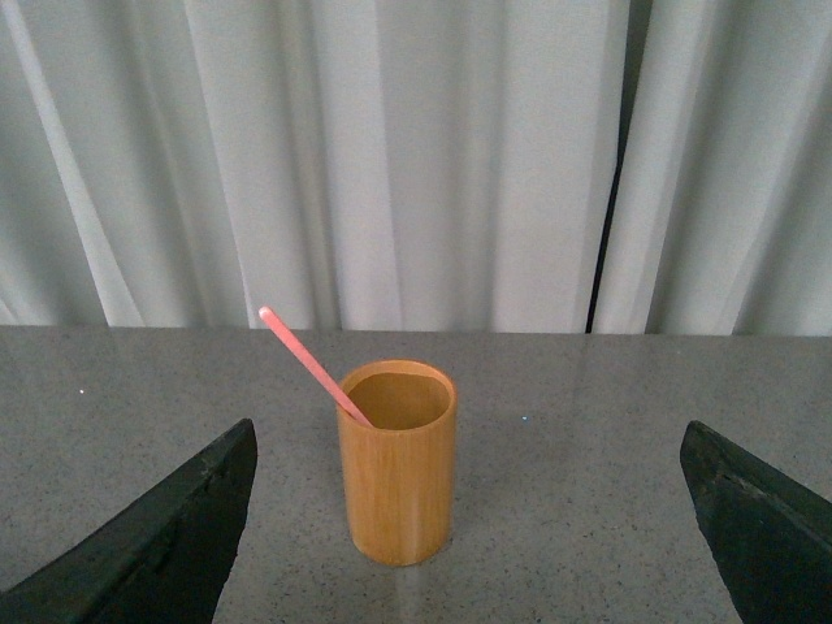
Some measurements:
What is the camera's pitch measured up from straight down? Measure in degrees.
~61 deg
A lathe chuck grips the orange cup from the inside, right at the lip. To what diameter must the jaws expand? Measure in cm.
~7.5 cm
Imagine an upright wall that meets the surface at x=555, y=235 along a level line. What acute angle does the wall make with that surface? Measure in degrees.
~4 deg
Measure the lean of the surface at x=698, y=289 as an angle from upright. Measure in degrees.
~2 deg
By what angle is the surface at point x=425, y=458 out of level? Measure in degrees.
~90 deg
